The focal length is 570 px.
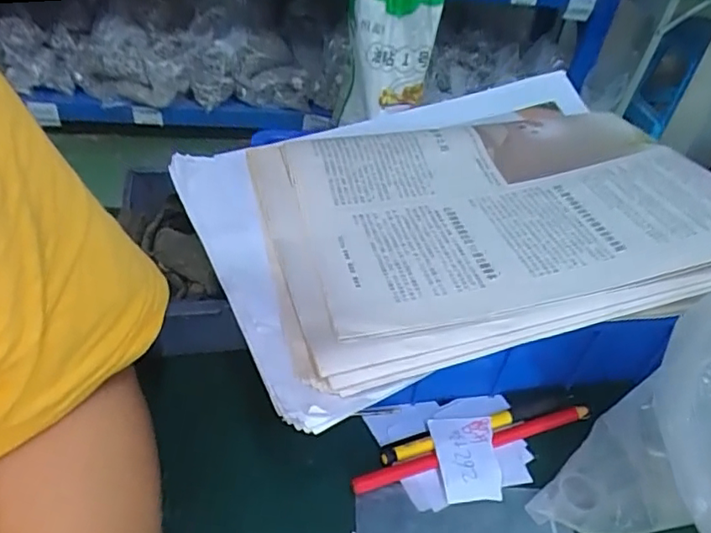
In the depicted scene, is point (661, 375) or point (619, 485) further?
point (619, 485)

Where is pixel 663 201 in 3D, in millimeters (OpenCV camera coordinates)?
(179, -38, 323)

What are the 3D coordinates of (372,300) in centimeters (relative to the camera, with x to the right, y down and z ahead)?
(0.9, 1.7, 28.8)

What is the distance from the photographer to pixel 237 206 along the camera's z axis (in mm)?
363

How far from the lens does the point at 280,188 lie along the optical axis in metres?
0.391

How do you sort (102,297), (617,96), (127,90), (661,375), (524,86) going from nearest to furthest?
1. (102,297)
2. (661,375)
3. (524,86)
4. (617,96)
5. (127,90)

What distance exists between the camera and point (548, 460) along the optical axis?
0.344 metres

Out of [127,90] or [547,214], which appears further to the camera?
[127,90]

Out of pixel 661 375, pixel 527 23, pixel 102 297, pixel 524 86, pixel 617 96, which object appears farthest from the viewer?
pixel 617 96

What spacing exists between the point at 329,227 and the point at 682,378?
20.2 centimetres

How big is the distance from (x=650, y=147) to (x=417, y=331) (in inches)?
8.95

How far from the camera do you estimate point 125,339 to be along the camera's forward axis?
0.257 meters

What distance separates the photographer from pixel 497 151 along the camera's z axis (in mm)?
410

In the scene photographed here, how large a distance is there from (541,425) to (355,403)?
166mm

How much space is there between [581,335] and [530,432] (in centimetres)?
7.5

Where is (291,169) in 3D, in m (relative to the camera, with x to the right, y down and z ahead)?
(-0.045, -0.069, 0.405)

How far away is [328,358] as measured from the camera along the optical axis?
261 millimetres

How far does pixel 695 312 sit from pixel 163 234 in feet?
1.008

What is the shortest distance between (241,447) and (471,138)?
0.266 meters

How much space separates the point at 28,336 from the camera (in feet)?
0.669

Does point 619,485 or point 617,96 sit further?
point 617,96

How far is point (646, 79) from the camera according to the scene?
4.676ft

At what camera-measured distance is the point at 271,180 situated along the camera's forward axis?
39.4cm
